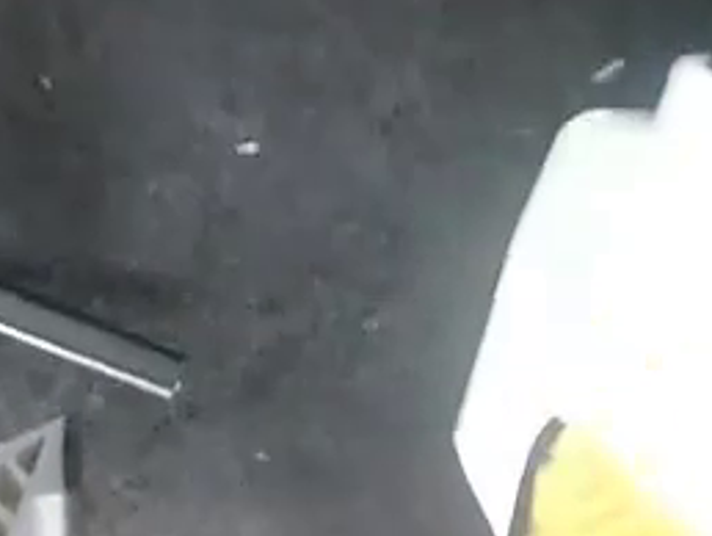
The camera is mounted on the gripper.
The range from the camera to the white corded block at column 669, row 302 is 13.2 centimeters.
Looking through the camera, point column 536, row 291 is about 14.3 centimeters away.
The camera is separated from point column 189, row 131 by 13.0 centimeters.
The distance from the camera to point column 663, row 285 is 13.2 centimeters.
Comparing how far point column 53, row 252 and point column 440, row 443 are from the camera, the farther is point column 440, row 443.
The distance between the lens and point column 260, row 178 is 13.5 centimeters.
